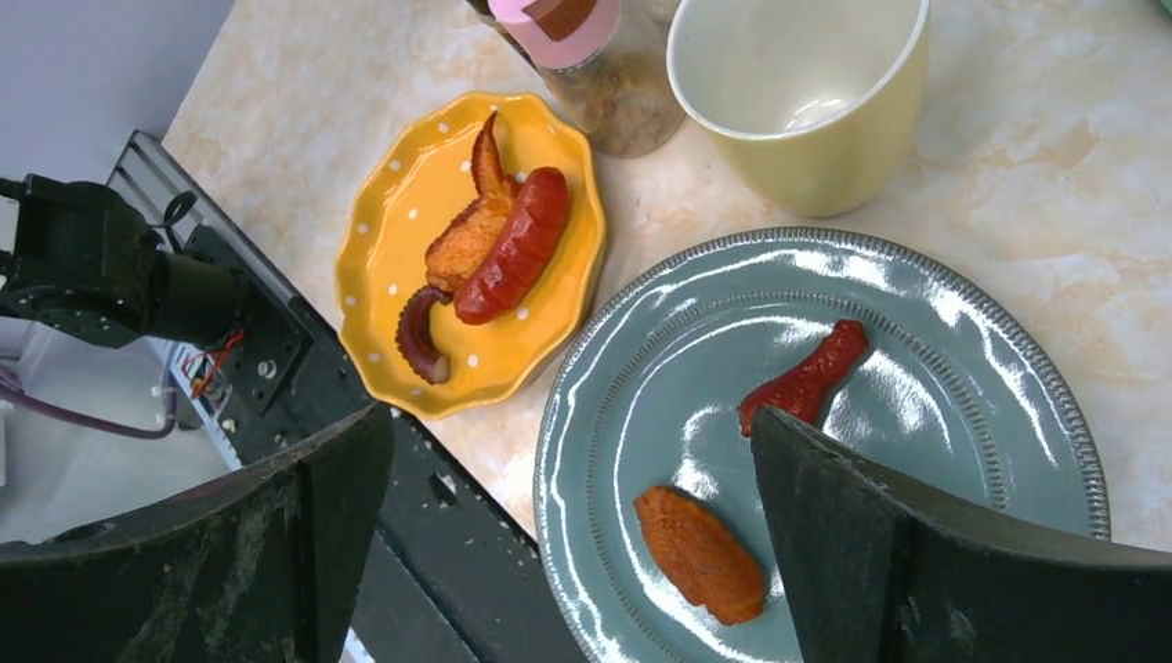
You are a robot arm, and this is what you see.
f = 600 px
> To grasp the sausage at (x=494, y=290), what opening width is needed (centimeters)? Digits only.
2.9
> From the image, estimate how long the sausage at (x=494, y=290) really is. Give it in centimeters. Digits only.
9.1
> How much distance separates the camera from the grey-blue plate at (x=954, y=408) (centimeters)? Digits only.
22.5
